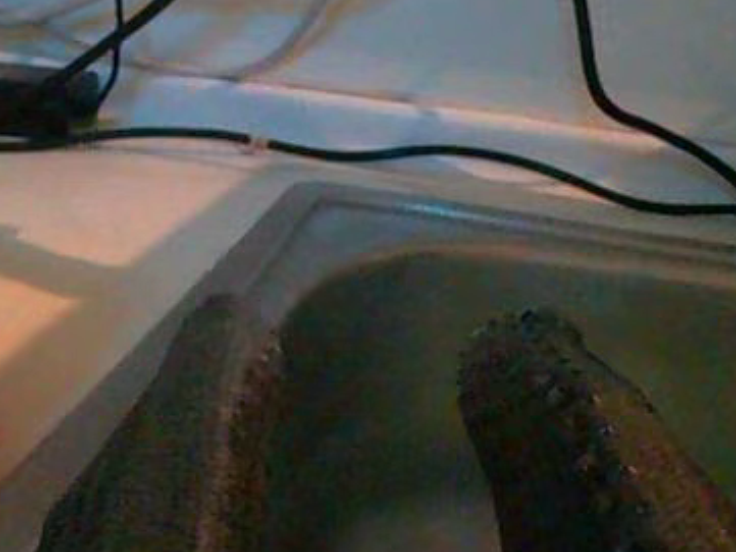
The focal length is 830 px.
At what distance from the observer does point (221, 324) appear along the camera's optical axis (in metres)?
0.088

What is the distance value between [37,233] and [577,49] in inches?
11.19

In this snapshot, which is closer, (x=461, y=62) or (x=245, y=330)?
(x=245, y=330)

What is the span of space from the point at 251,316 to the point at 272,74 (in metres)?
0.398

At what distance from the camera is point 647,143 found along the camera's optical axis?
1.448 ft

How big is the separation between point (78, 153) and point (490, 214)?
22.2cm

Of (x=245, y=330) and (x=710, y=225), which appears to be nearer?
(x=245, y=330)

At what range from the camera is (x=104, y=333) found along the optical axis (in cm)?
26.0

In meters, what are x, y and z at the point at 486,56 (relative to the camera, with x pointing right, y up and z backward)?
(0.064, 0.119, -0.445)

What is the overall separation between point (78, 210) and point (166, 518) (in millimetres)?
325

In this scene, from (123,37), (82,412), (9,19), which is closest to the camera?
(82,412)

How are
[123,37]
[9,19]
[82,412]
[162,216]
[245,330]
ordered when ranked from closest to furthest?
[245,330] → [82,412] → [162,216] → [123,37] → [9,19]

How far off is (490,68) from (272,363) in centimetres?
38.6

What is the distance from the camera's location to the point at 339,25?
17.74 inches

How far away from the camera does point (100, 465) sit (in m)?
0.068

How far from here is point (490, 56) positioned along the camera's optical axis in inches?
17.49

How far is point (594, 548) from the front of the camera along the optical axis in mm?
70

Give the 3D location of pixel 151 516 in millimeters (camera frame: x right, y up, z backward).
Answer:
(-17, -19, -62)

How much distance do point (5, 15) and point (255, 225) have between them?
23.2 centimetres

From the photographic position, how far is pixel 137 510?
0.063 m

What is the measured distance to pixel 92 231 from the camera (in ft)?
1.129

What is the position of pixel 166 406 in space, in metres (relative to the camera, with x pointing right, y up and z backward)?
(-0.018, -0.012, -0.073)

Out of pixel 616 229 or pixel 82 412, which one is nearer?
pixel 82 412
